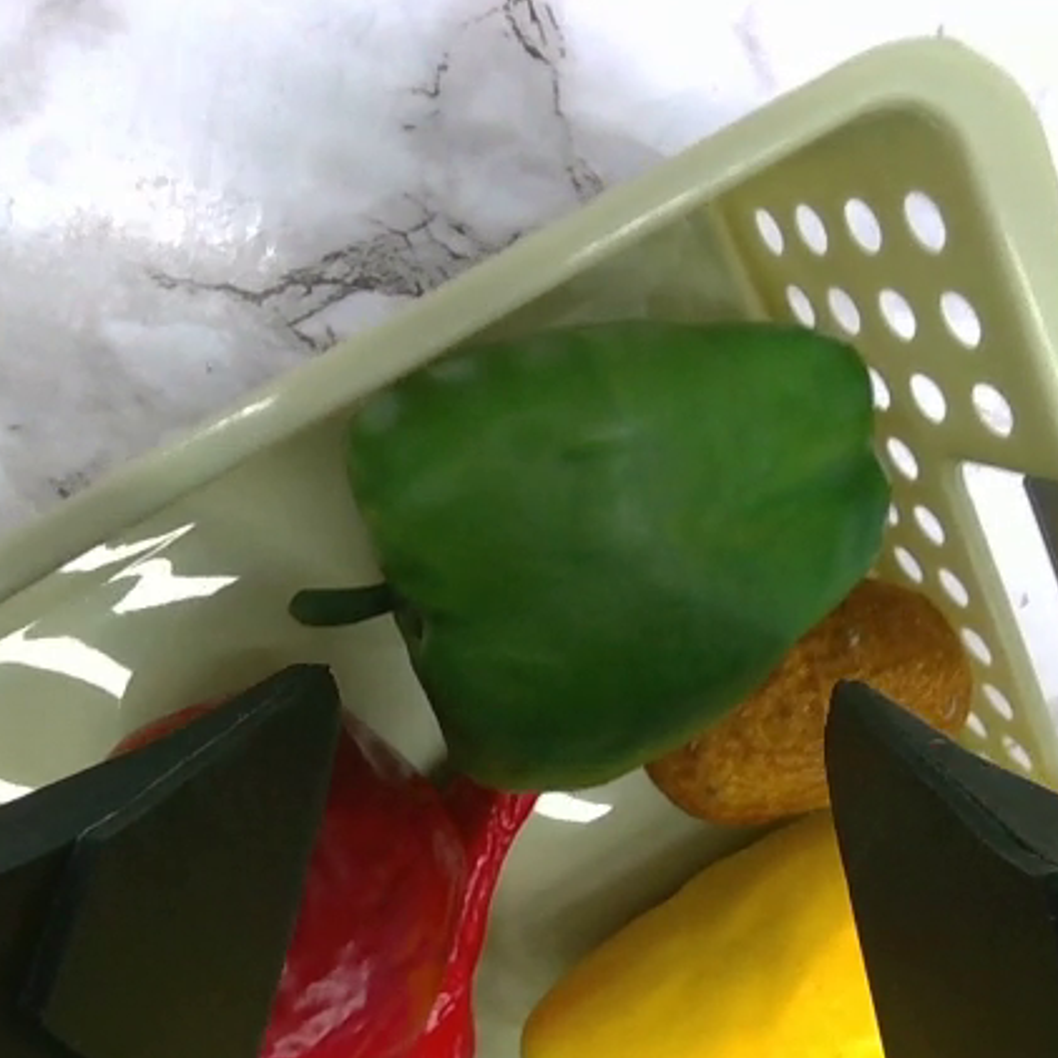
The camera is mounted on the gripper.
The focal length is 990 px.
The span of the green pepper from edge to edge is 6.5 cm.
In camera coordinates, the yellow fruit at pixel (717, 1031) has a depth of 20.0 cm.
The actual length of the green pepper is close to 9.6 cm.
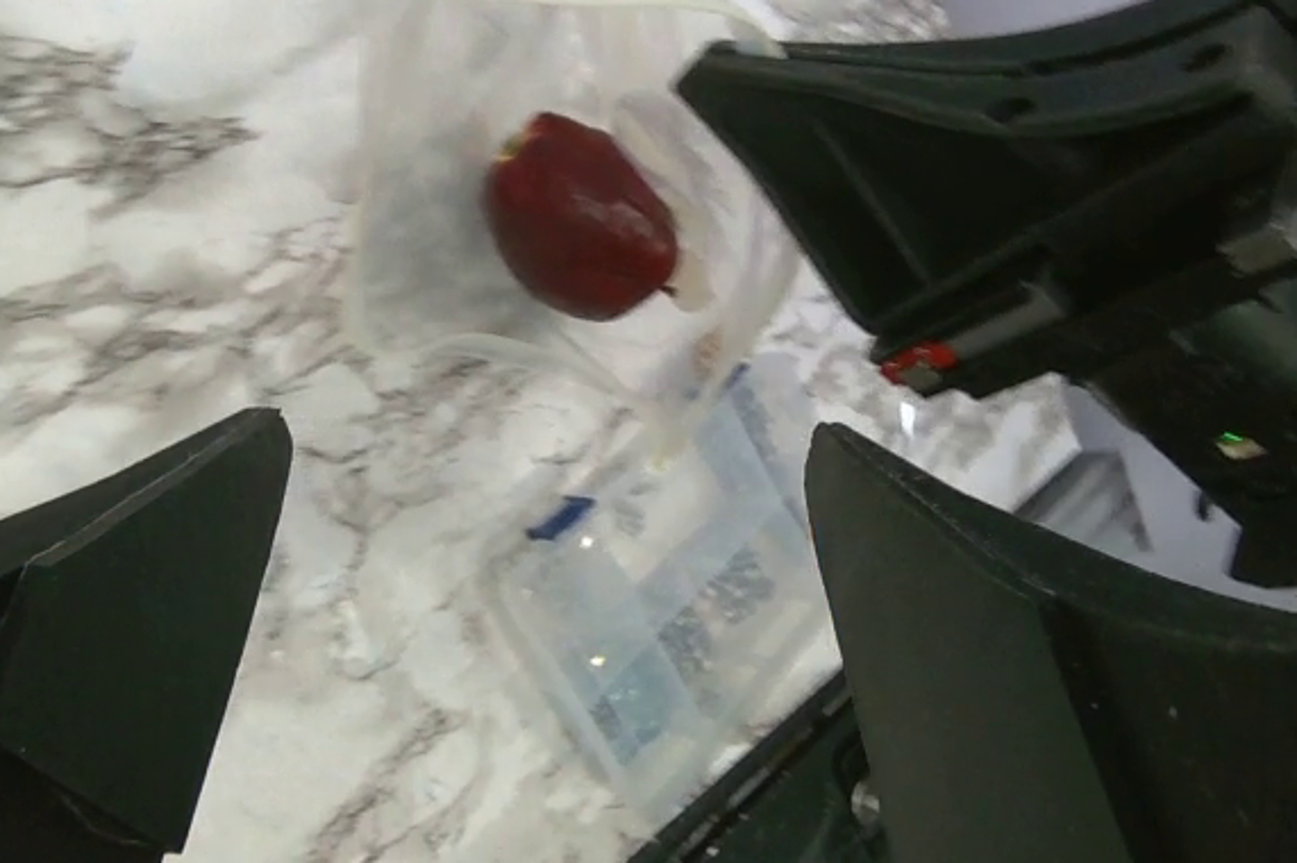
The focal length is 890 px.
The span of the dark red fruit from edge to edge is 8.2 cm.
In camera coordinates, the dark red fruit has a depth of 34.1 cm.
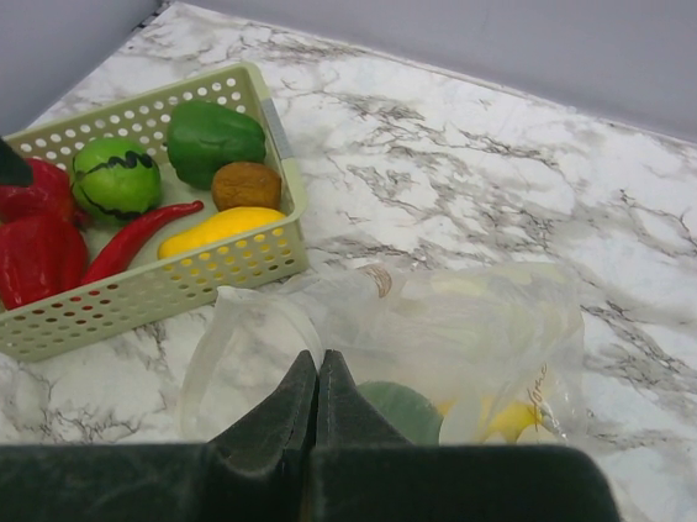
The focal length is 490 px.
In camera coordinates, the red chili at pixel (121, 249) has a depth of 44.2 cm.
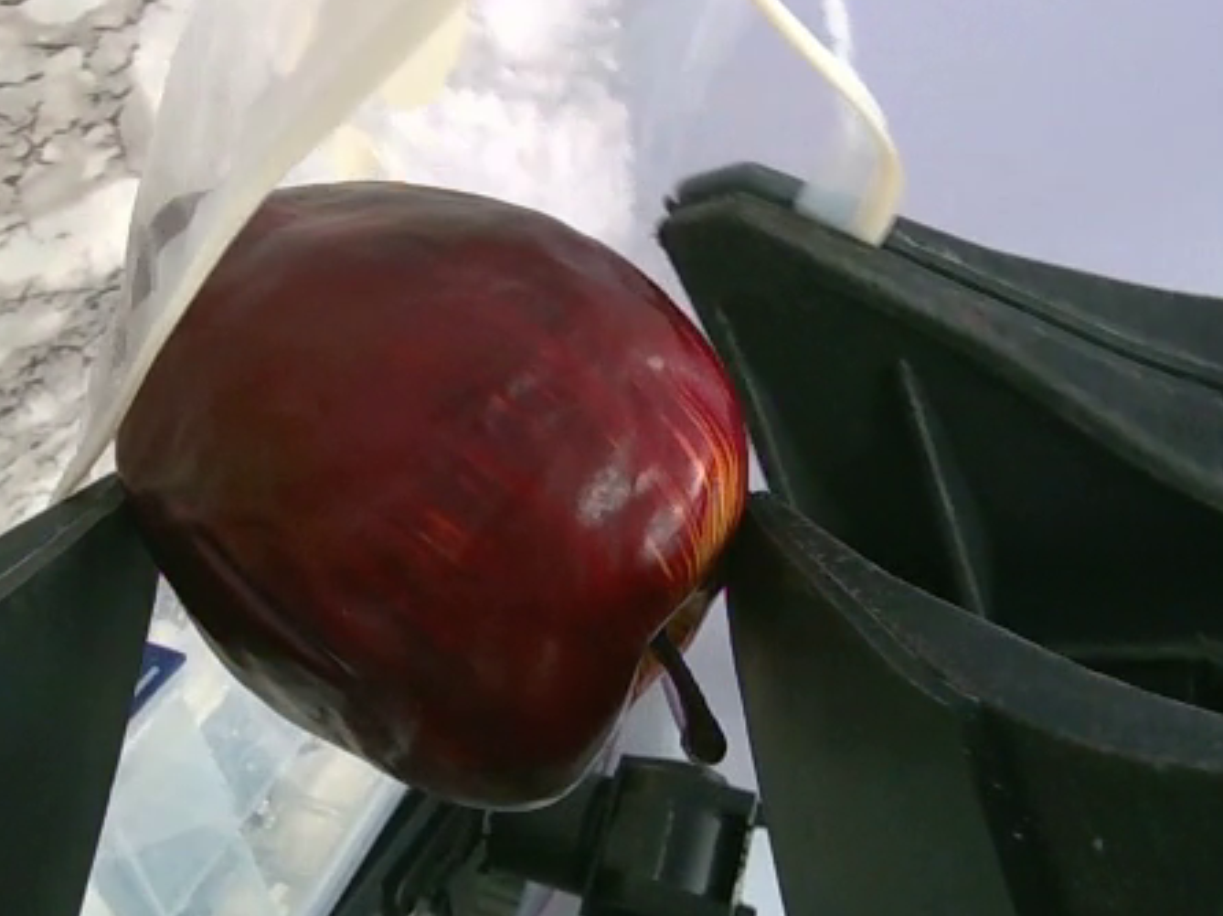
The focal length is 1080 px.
In camera coordinates, the bag has a depth of 54.2 cm.
